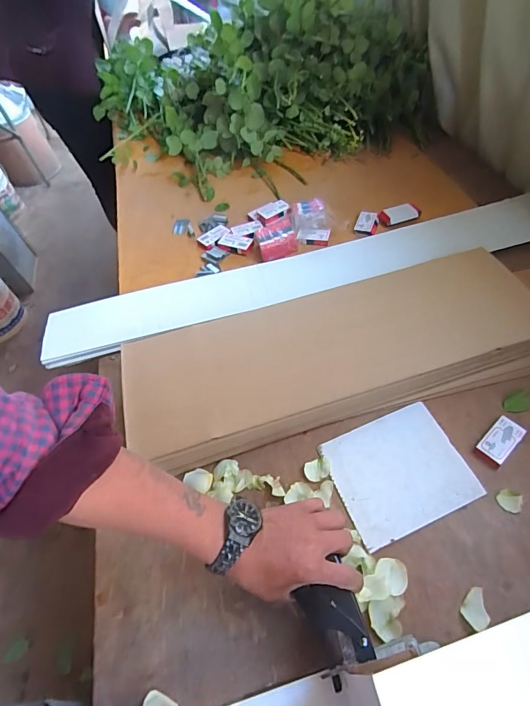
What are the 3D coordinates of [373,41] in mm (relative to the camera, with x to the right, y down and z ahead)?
(285, -809, 1020)

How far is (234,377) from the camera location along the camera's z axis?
61.2 cm

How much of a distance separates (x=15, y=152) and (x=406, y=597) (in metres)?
2.709

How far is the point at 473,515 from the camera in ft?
1.584

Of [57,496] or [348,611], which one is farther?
[348,611]

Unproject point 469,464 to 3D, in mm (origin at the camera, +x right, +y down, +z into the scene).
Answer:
(279, 151, 520)

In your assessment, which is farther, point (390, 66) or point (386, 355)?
point (390, 66)

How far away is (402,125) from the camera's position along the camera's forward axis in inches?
42.43

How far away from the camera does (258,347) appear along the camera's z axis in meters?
0.632

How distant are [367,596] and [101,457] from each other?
32.5cm

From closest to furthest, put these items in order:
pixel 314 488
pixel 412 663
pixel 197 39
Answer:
pixel 412 663
pixel 314 488
pixel 197 39

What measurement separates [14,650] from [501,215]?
4.991 feet

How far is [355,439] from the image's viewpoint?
0.571 meters

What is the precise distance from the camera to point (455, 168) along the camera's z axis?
3.212 feet

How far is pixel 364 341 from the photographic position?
1.968ft

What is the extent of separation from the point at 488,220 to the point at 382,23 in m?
0.624

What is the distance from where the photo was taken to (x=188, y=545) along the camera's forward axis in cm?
39.1

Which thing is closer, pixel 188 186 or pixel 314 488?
pixel 314 488

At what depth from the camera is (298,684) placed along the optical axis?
39.7 cm

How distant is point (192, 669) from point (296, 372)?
14.47 inches

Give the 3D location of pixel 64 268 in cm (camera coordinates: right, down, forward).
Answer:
(-99.5, -42.6, 214.7)

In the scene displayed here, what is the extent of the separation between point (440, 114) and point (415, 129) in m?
0.071

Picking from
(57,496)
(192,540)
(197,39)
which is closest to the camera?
(57,496)
